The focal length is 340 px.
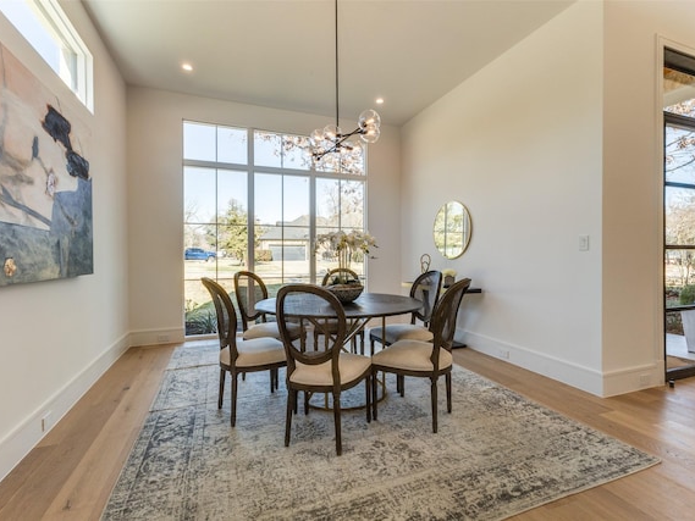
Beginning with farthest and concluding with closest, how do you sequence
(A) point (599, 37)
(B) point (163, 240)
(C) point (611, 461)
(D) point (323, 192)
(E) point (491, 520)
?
(D) point (323, 192)
(B) point (163, 240)
(A) point (599, 37)
(C) point (611, 461)
(E) point (491, 520)

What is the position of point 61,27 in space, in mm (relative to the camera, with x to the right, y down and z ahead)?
(-2201, -1799, 2690)

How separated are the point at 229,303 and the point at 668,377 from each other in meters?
3.76

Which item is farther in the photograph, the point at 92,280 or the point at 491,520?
the point at 92,280

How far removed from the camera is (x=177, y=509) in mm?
1555

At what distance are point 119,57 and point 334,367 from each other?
4.03m

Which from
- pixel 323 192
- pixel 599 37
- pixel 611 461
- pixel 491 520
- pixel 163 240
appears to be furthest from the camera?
pixel 323 192

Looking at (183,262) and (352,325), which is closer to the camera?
(352,325)

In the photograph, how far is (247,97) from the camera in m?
4.62

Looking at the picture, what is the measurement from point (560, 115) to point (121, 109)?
4749 millimetres

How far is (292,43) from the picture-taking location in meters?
3.42

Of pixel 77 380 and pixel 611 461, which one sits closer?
pixel 611 461

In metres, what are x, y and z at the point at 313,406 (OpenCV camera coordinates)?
(-0.25, 1.09, 2.56)

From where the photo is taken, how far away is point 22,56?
2.05 metres

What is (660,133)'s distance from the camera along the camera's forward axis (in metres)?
2.88

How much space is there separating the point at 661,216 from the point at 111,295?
5321mm

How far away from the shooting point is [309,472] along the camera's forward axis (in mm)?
1801

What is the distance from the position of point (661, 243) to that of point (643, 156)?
76 cm

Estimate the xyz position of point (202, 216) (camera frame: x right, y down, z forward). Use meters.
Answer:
(-1.98, -0.60, 4.72)

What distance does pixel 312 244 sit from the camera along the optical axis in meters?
5.26

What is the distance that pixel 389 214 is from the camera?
566cm

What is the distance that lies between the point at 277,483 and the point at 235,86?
4315mm

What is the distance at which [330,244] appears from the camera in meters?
2.73
